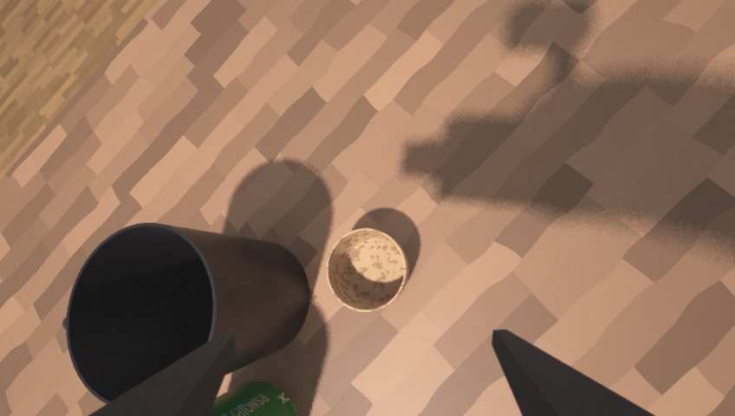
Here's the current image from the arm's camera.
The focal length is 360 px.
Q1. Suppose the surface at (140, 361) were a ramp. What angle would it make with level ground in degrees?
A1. 90

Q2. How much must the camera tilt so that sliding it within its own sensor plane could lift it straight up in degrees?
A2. 73

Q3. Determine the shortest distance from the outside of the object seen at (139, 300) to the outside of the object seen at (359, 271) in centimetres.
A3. 2.7

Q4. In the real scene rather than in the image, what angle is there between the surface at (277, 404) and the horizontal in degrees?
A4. 90

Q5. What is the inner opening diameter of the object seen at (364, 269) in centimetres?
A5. 5.0

